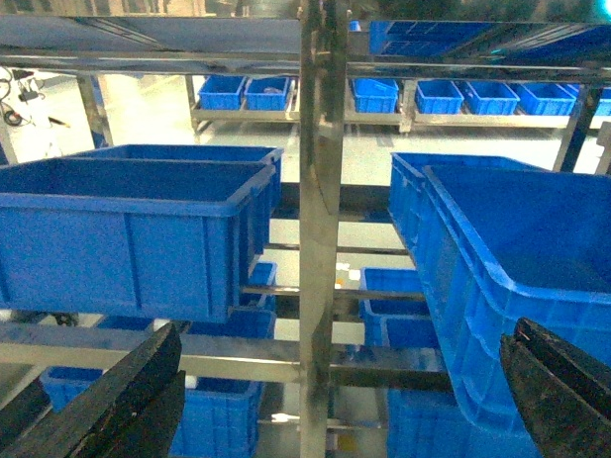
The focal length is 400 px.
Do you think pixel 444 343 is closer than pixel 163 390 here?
No

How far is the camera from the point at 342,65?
1.041 ft

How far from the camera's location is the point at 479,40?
45.5 centimetres

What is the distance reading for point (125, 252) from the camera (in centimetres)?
49.8

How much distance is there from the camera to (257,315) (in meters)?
1.06

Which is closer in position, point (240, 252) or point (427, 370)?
point (427, 370)

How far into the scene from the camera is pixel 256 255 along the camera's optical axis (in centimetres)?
72.2

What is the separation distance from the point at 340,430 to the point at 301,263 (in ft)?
2.27

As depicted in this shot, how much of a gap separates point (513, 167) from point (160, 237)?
92.7 cm

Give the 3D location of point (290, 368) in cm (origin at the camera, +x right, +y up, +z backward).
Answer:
(-1.8, -17.1, -48.4)

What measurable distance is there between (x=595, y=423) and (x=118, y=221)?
500mm

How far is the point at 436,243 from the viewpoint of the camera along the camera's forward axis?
0.57m

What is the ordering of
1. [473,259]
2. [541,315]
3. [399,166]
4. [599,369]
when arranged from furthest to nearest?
[399,166] → [473,259] → [541,315] → [599,369]

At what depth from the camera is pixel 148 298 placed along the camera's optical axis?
53.0 cm

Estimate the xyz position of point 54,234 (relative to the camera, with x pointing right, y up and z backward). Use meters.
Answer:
(-0.313, -0.008, -0.506)

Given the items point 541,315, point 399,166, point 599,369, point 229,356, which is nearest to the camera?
point 599,369

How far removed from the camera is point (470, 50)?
0.58 metres

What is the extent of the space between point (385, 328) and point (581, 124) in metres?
0.70

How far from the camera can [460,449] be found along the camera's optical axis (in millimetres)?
709

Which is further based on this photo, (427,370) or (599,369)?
(427,370)

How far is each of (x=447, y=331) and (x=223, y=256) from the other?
285 mm

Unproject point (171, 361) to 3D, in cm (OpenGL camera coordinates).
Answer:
(-3.1, -3.1, -9.4)

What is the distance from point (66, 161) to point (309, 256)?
69.6cm
